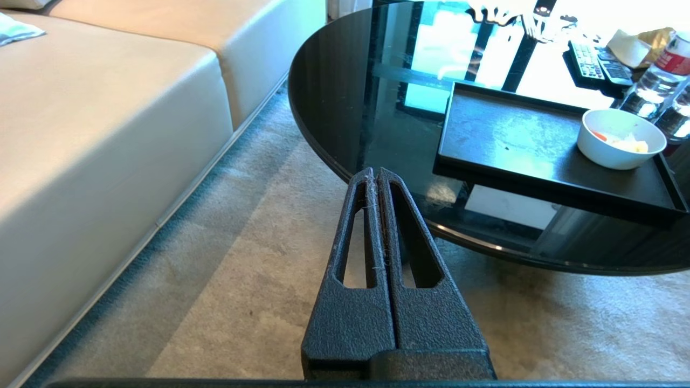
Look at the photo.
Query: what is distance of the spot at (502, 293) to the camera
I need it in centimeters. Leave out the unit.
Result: 90.3
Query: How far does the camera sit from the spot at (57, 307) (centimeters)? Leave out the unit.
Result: 61.3
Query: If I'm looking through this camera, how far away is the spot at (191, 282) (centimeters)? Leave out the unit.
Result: 89.4
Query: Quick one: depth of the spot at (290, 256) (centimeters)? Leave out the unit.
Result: 96.3
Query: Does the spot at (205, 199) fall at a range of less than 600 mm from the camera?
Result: no
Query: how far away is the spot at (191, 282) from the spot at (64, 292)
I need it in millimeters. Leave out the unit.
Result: 299
